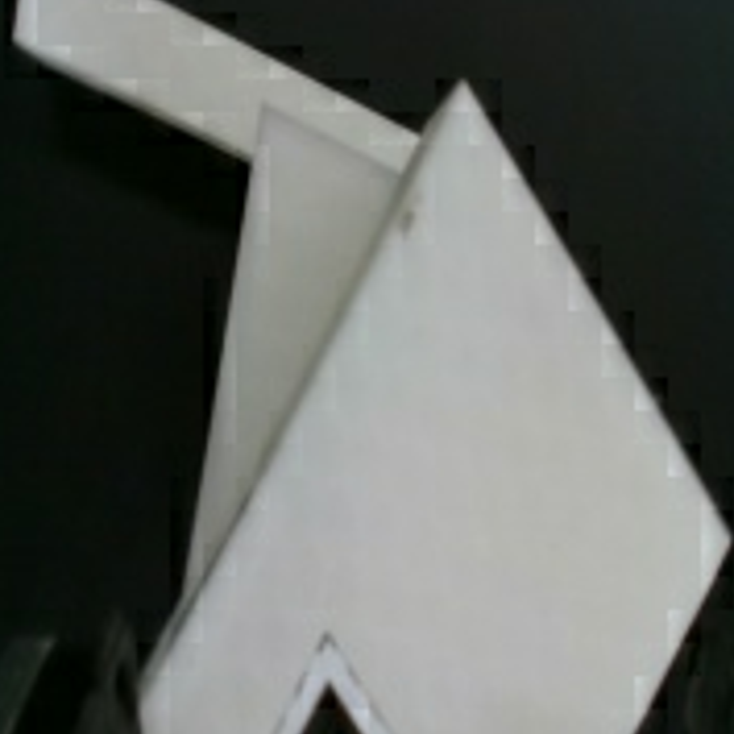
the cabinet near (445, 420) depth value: 9 centimetres
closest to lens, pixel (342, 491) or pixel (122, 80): Pixel (342, 491)
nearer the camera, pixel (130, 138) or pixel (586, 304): Pixel (586, 304)
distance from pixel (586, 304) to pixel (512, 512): 2 centimetres
